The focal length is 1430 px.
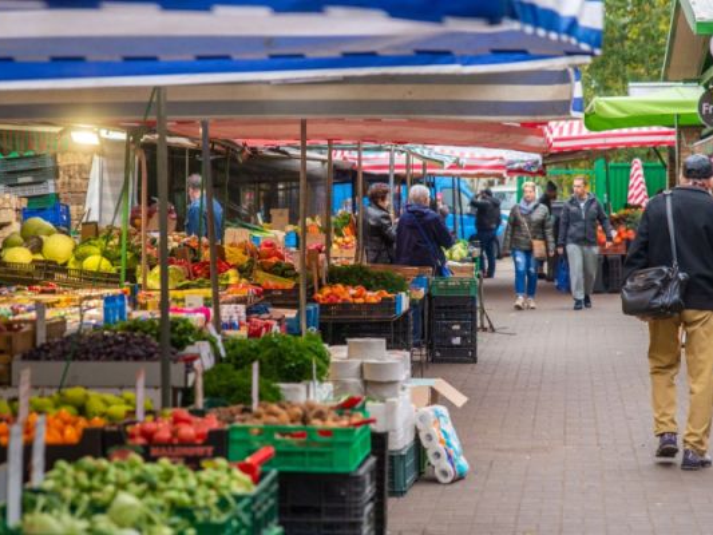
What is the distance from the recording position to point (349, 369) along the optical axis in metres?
8.99

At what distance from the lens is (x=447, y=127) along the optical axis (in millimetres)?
11806

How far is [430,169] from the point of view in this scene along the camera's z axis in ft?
106

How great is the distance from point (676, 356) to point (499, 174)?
2478cm

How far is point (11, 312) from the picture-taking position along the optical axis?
29.3 feet

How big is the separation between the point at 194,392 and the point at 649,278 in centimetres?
360

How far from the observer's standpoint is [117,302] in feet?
29.4

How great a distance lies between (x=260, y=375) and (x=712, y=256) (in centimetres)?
350

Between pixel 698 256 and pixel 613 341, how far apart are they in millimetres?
8937

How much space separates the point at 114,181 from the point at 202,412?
57.4 feet

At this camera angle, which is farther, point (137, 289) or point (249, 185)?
point (249, 185)

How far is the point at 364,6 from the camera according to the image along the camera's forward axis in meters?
4.39

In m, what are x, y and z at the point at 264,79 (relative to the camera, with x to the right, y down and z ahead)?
(-0.40, -0.81, 6.13)

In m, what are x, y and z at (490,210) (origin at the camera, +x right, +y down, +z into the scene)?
(2.82, -1.20, 30.04)

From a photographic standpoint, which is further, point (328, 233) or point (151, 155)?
point (151, 155)

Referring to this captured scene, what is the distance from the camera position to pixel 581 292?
75.3 feet

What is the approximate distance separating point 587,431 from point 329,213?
155 inches

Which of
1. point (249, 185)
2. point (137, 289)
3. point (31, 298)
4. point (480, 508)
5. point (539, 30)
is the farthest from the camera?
point (249, 185)

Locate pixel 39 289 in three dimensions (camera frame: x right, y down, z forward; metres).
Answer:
(-2.57, 0.18, 11.57)

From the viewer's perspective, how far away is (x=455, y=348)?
16.1 meters

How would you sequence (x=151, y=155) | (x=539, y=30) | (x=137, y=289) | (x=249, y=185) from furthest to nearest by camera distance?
1. (x=249, y=185)
2. (x=151, y=155)
3. (x=137, y=289)
4. (x=539, y=30)

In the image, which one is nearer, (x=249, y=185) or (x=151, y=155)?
(x=151, y=155)

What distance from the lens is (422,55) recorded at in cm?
648
